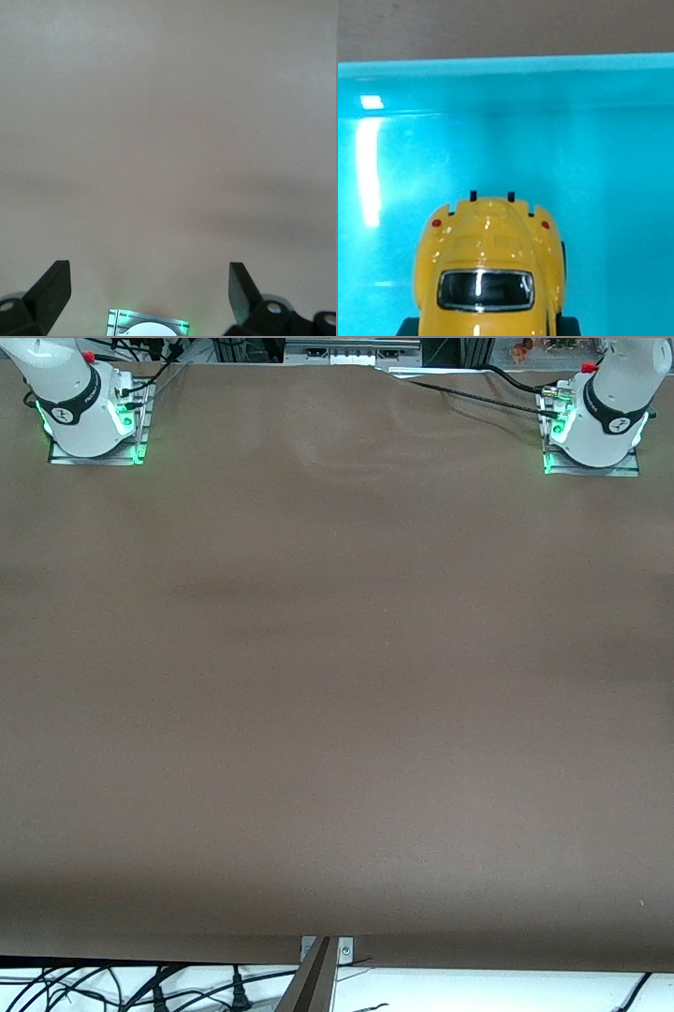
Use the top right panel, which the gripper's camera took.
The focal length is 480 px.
Prompt: The yellow beetle car at pixel (486, 331): more than 20 cm from the lens or not? Yes or no?
Response: No.

Prompt: Determine the additional camera distance of pixel (579, 298) over pixel (546, 216). Use a full sentence.
Response: The distance from the camera to pixel (579, 298) exceeds that to pixel (546, 216) by 8.3 cm.

Prompt: Tell me which of pixel (541, 106) and pixel (545, 73) is more distant from the lens. Use a full sentence.
Response: Of pixel (541, 106) and pixel (545, 73), the camera is farther from pixel (541, 106).

Prompt: What's the camera's distance to pixel (339, 152)? Use a full sentence.
Response: The z-distance from the camera to pixel (339, 152) is 22.0 cm.

